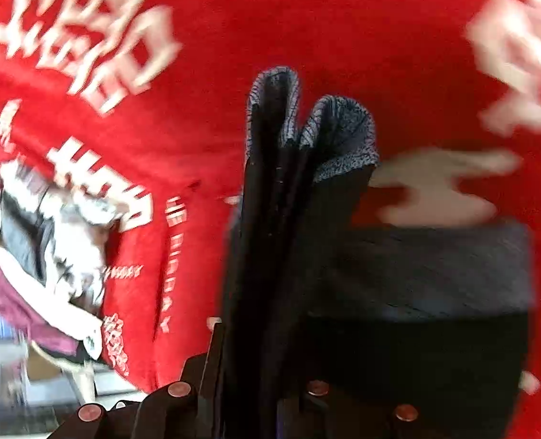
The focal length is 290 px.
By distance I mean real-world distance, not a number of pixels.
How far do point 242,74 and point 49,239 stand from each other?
0.666 m

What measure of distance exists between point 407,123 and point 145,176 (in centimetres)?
46.9

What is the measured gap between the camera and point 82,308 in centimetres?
59.7

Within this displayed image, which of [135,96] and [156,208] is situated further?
[156,208]

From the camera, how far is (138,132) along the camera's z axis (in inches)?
15.04

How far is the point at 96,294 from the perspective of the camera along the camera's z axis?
1.994 ft

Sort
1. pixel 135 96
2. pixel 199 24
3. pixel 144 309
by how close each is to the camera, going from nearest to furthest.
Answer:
pixel 199 24, pixel 135 96, pixel 144 309

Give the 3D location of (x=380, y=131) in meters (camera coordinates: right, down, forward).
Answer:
(0.097, -0.079, 0.243)

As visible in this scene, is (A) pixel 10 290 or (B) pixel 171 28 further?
(A) pixel 10 290

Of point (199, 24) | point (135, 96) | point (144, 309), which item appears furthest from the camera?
point (144, 309)

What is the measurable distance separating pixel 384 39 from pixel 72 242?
0.721 m

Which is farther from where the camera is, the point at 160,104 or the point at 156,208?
the point at 156,208

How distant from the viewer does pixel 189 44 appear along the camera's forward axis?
240 millimetres

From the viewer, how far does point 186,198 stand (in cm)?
53.8

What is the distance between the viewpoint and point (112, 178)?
1.838ft

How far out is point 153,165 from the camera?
0.478m

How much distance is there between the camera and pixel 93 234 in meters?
0.620

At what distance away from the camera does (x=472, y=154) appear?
0.731ft

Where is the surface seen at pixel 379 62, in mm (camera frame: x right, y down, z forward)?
(81, -118, 189)

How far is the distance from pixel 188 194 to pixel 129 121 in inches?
7.79

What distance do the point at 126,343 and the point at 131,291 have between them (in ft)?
0.371

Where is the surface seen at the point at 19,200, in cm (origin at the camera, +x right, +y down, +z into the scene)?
(-68.6, -7.9, 60.8)

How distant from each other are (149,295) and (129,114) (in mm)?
350
